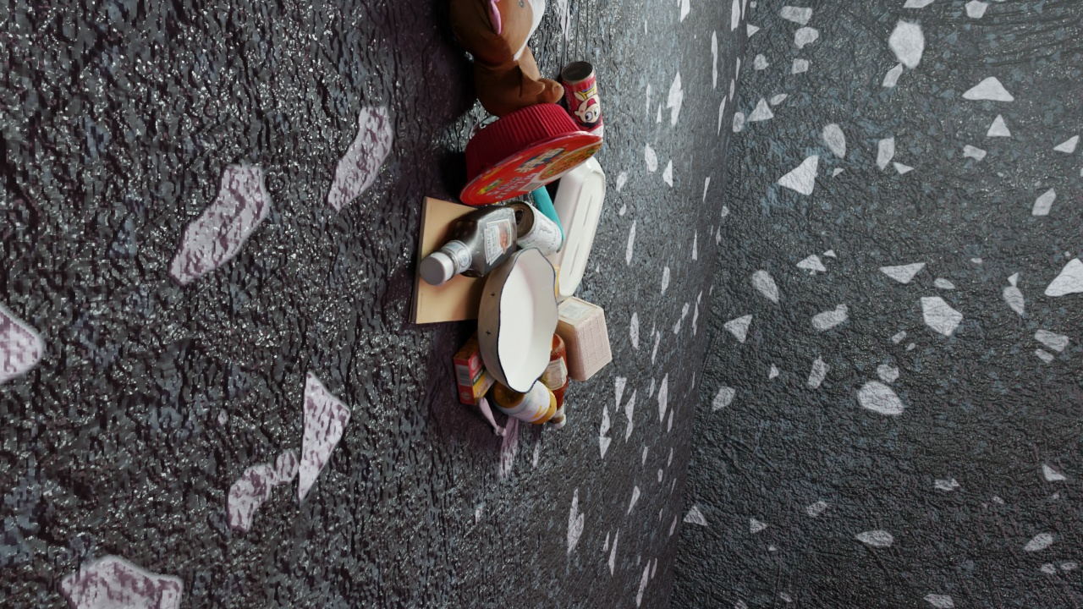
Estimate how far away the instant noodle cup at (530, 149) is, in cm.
97.4
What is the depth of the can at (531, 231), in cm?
113.3
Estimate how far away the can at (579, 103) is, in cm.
128.2
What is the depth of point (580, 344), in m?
1.31
